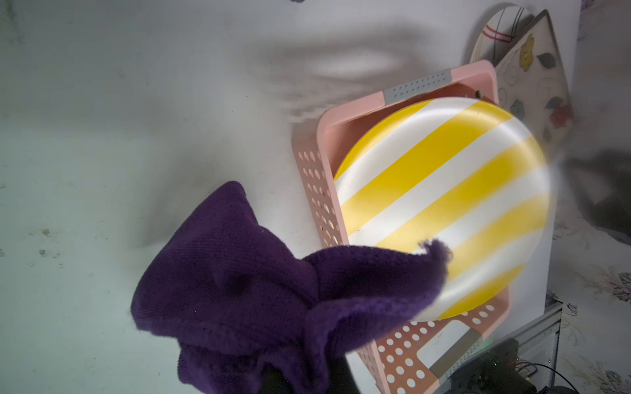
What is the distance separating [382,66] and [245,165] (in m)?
0.195

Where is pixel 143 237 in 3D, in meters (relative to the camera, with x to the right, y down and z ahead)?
(-0.147, 0.035, 0.192)

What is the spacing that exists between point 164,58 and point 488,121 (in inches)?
11.86

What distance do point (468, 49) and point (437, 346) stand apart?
0.383 metres

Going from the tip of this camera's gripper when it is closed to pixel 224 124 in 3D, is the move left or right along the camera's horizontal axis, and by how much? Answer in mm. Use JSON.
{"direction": "left", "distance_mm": 81}

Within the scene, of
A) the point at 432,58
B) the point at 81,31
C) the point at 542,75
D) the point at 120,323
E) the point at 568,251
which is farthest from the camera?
the point at 568,251

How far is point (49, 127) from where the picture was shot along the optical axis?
162 millimetres

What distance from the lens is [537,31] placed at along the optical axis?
353mm

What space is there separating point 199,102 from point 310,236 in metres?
0.165

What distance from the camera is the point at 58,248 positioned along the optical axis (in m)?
0.172

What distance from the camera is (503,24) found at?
1.120ft

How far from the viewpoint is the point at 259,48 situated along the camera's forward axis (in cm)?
20.9

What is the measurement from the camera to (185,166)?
0.648ft

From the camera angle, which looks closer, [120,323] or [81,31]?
[81,31]

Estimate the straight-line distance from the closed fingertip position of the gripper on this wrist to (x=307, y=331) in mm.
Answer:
29

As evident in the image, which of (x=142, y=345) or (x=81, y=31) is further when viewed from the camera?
(x=142, y=345)

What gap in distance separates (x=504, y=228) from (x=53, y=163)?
1.398 feet

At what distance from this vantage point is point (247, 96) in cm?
20.9

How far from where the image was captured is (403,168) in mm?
232

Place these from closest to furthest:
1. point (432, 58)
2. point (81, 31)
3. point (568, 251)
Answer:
point (81, 31), point (432, 58), point (568, 251)

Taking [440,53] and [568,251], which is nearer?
[440,53]

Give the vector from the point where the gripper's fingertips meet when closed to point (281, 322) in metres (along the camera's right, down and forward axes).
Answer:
(-0.010, -0.011, -0.022)

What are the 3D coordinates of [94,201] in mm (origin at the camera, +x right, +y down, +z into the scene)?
(-174, 5, 177)

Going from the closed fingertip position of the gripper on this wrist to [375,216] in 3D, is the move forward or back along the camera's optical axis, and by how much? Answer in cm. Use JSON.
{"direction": "forward", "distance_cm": 15.3}

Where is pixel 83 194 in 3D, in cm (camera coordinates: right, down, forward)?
(-18.0, 0.0, 17.4)

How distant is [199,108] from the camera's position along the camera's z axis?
196mm

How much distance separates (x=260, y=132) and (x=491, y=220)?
0.269 m
